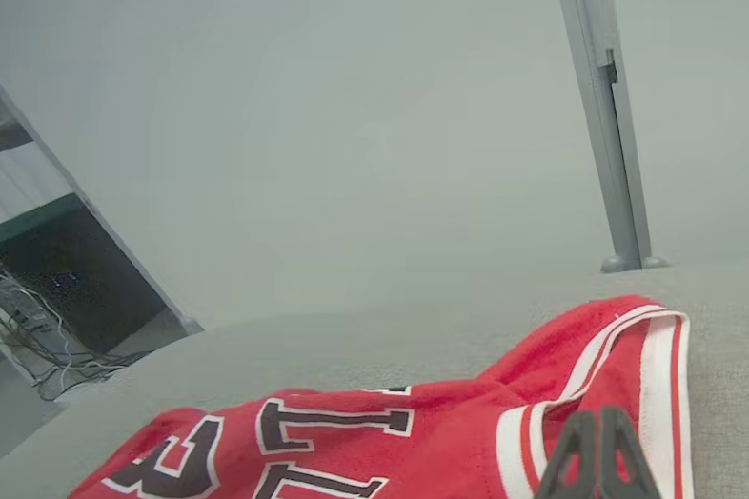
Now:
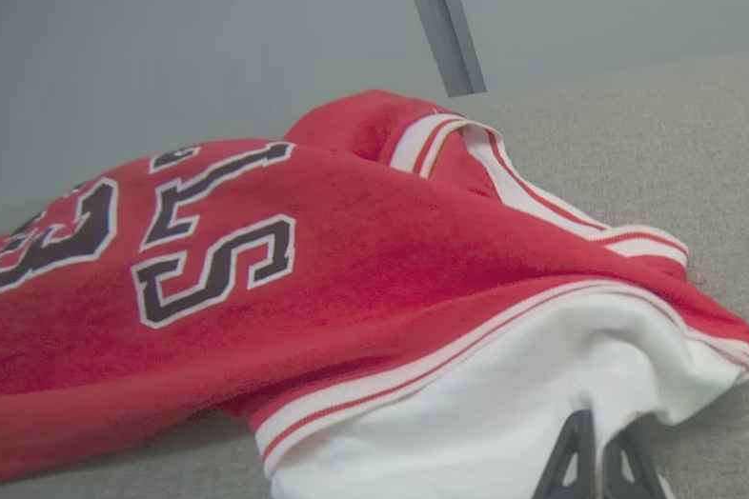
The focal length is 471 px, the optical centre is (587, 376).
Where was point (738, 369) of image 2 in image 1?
out of view
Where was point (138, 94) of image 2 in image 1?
[354, 224]
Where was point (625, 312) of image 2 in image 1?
out of view
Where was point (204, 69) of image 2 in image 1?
[410, 209]
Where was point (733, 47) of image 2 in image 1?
out of view
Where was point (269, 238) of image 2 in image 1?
out of view
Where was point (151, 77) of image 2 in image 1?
[366, 212]
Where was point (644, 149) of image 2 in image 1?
out of view
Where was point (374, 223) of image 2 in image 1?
out of view
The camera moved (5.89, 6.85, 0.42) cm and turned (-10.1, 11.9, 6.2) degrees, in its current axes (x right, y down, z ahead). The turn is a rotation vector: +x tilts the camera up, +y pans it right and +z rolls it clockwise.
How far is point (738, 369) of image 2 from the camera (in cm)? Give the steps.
Same point in image 1: out of view, so can't triangulate
Estimated depth ~ 12.4 cm
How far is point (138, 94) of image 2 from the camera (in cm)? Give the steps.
Same point in image 1: (354, 224)
Lens distortion: too large to triangulate
Estimated depth ~ 63.9 cm
